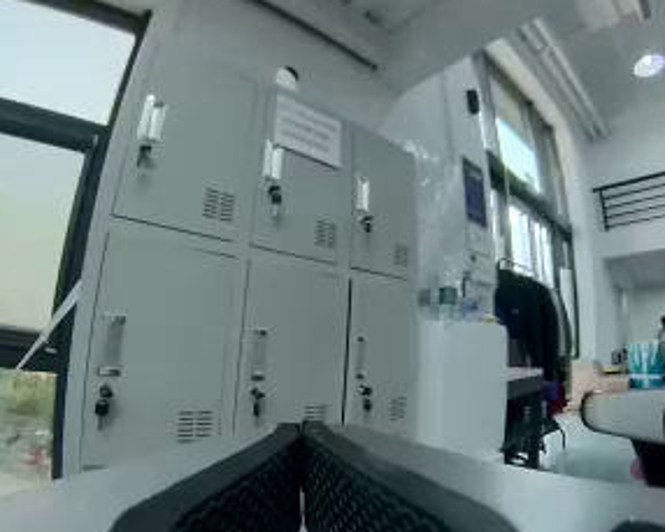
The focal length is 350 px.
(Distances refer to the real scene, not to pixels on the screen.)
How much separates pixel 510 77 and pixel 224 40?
4.734 meters

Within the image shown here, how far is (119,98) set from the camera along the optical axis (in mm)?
1155

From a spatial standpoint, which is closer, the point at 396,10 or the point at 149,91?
the point at 149,91

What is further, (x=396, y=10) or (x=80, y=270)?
(x=396, y=10)

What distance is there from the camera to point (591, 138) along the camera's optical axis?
5538 millimetres

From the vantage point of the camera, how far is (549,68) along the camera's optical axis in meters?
4.447

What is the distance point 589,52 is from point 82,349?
6321 millimetres

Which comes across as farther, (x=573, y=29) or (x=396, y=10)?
(x=573, y=29)

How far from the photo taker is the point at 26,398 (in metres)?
0.928

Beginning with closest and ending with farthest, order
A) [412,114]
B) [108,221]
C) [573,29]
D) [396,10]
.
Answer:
1. [108,221]
2. [396,10]
3. [412,114]
4. [573,29]

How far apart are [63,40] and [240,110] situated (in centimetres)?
117.4

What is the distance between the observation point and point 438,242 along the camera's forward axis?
50.06 inches

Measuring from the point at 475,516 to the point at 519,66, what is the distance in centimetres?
561.8

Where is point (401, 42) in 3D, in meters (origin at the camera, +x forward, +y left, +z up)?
(1.748, -0.408, 1.231)

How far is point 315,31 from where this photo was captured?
63.40 inches

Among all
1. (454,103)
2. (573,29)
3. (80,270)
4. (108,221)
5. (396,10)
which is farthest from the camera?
(573,29)

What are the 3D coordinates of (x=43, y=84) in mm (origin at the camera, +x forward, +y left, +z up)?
(1040, 1163, 744)

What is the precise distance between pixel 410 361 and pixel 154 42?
42.44 inches

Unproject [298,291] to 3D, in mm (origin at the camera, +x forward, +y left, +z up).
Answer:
(808, 77, -60)

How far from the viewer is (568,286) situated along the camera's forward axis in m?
4.860

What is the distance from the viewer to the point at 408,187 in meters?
1.134

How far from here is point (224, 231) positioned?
70.2 centimetres

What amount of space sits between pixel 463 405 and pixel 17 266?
1671 millimetres
